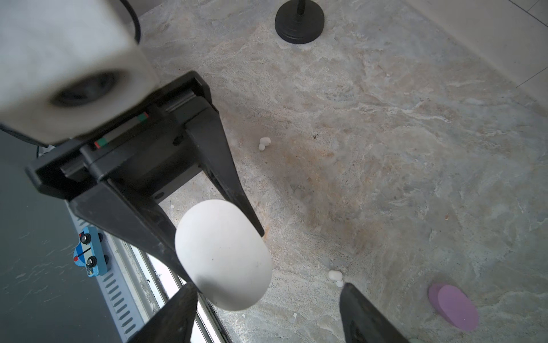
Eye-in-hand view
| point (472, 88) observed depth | 40 cm |
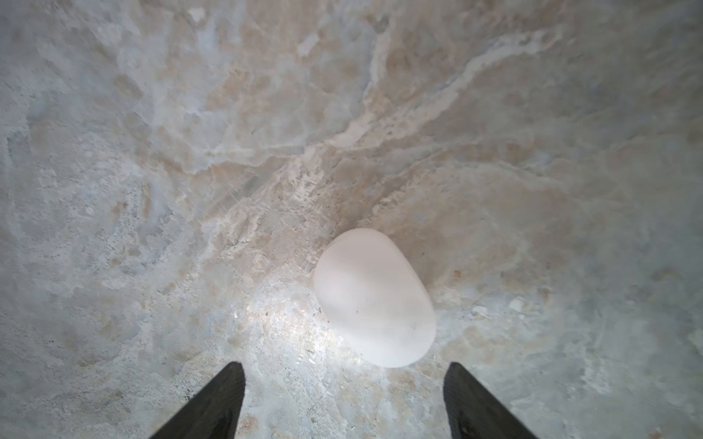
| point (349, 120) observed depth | 11 cm |
